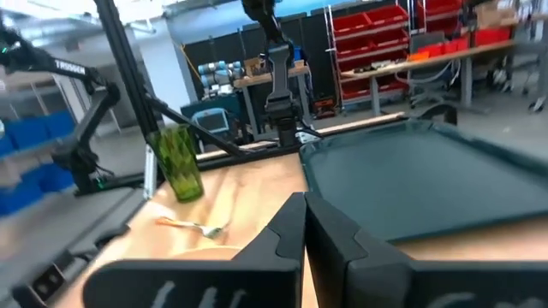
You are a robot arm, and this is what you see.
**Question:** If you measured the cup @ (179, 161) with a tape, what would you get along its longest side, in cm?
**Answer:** That's around 15.6 centimetres.

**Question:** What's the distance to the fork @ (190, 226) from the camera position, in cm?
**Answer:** I'd estimate 47.7 centimetres.

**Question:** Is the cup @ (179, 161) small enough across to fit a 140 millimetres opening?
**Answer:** yes

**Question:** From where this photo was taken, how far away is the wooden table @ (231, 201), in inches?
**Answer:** I'd say 21.0 inches.

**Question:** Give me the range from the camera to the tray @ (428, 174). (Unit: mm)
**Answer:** 464 millimetres or so.

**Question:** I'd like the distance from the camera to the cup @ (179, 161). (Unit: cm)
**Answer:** Depth: 54.2 centimetres.

